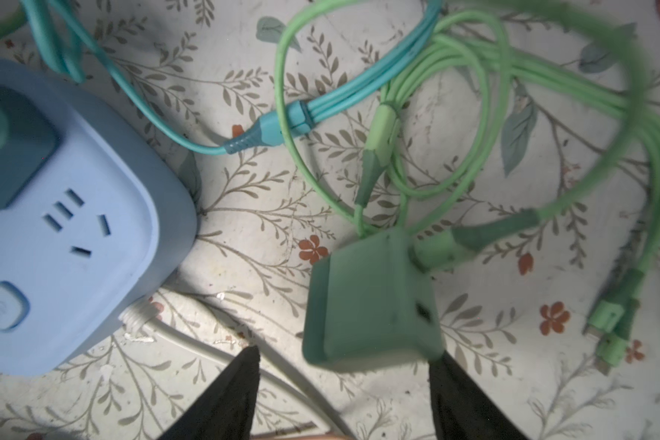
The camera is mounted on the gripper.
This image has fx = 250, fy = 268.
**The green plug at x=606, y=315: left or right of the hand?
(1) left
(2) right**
2

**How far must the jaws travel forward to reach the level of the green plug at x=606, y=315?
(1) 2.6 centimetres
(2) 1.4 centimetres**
1

